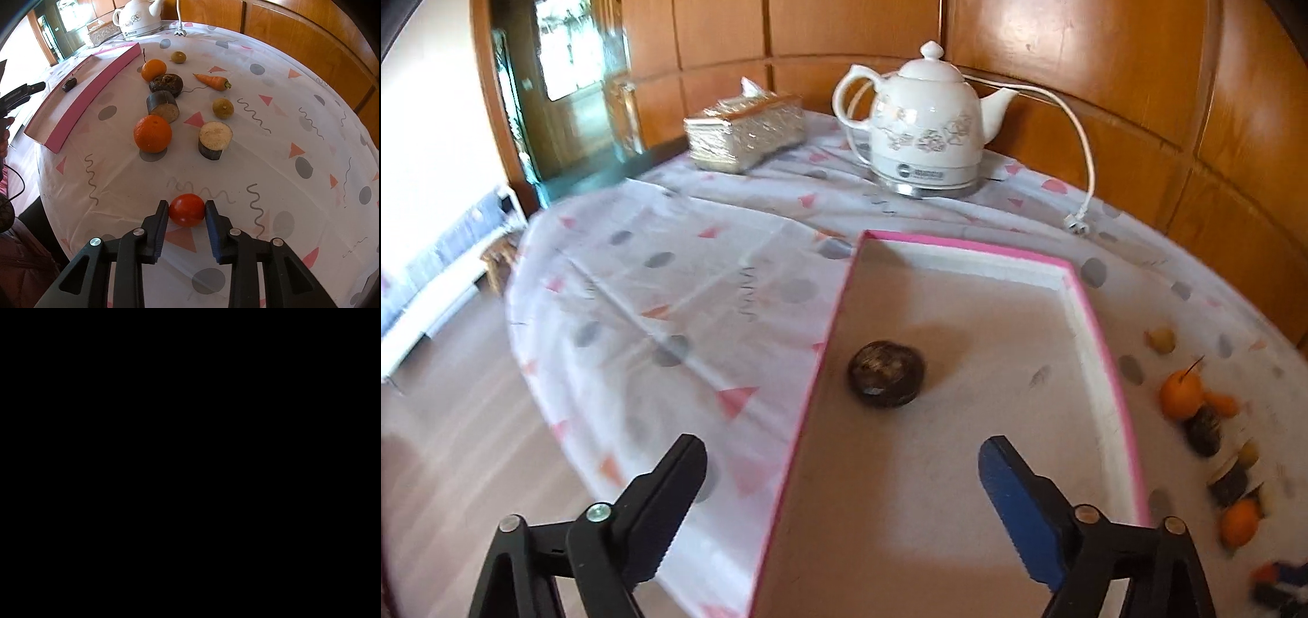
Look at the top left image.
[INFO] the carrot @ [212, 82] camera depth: 0.187 metres
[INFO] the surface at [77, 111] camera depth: 0.174 metres
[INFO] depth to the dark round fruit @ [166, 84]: 0.172 metres
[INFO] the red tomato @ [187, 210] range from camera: 0.109 metres
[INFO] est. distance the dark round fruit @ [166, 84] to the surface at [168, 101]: 0.046 metres
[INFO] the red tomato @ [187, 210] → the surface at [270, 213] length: 0.089 metres
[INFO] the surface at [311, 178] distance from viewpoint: 0.134 metres
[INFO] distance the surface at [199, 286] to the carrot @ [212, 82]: 0.250 metres
